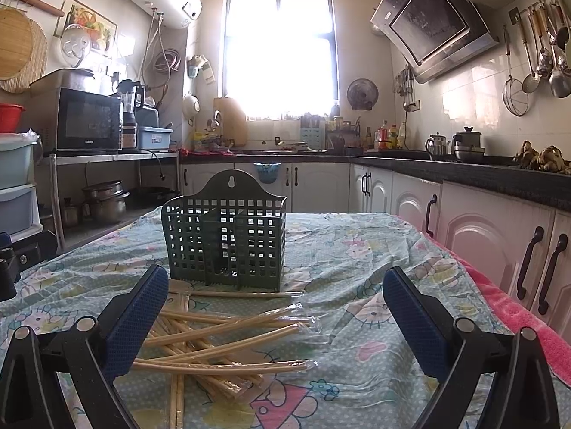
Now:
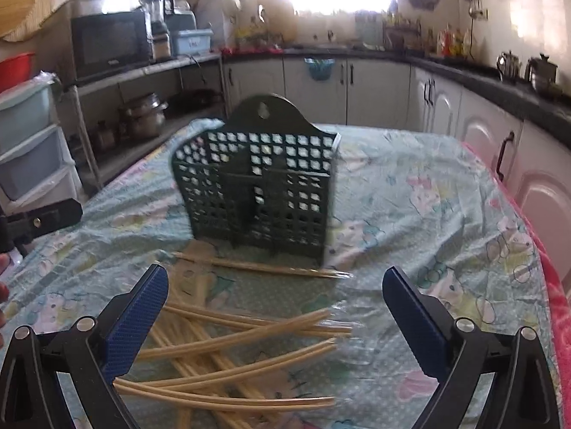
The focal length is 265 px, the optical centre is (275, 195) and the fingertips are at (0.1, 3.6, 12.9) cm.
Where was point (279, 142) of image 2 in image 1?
[242, 206]
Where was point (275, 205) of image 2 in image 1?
[240, 253]
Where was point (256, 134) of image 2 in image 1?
[225, 199]
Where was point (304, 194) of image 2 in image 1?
[262, 244]
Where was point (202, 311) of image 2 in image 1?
[187, 314]
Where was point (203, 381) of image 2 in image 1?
[194, 356]
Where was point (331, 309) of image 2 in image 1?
[291, 307]
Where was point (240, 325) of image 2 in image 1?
[219, 321]
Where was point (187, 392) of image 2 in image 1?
[182, 363]
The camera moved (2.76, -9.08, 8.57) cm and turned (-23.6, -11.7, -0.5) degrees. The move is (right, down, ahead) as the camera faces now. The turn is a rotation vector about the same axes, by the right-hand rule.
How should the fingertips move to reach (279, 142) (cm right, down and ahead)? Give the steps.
In image 1: (242, 206)
Lens distortion: small
With the camera's turn undone = (242, 206) rotated by (23.6, 11.7, 0.5) degrees = (297, 92)
Parallax in y = 92 - 142 = -50 px
Pixels from centre = 92 - 195 = -103 px
Depth = (focal length * move down - pixels from centre * move ahead) / parallax = (265 * (-9.08) - (-103) * 8.57) / (-50) = (-2406.2 - (-882.71)) / (-50) = -1523.49 / (-50) = 30.5 cm
Right of the camera = (x - centre x) * depth / focal length = (279 - 275) * 30.5 / 265 = 0.5 cm
Down from the camera = (y - centre y) * depth / focal length = (142 - 195) * 30.5 / 265 = -6.1 cm
From the fingertips = (right, down, depth) - fingertips = (0.5, -6.1, 30.5) - (0.1, 3.6, 12.9) = (0.4, -9.7, 17.6) cm
Between the fingers? no
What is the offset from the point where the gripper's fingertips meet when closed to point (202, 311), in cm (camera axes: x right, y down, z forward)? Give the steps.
In image 1: (187, 314)
Lens distortion: significant, but it mostly cancels in the depth
With the camera's turn undone = (187, 314) rotated by (23.6, 11.7, 0.5) degrees = (249, 195)
Parallax in y = 195 - 311 = -116 px
Pixels from centre = 195 - 195 = 0 px
Depth = (focal length * move down - pixels from centre * move ahead) / parallax = (265 * (-9.08) - 0 * 8.57) / (-116) = (-2406.2 - 0) / (-116) = -2406.2 / (-116) = 20.7 cm
Right of the camera: about -6.3 cm
Down from the camera: about 10.1 cm
From the fingertips = (right, down, depth) - fingertips = (-6.3, 10.1, 20.7) - (0.1, 3.6, 12.9) = (-6.4, 6.5, 7.8) cm
Between the fingers? no
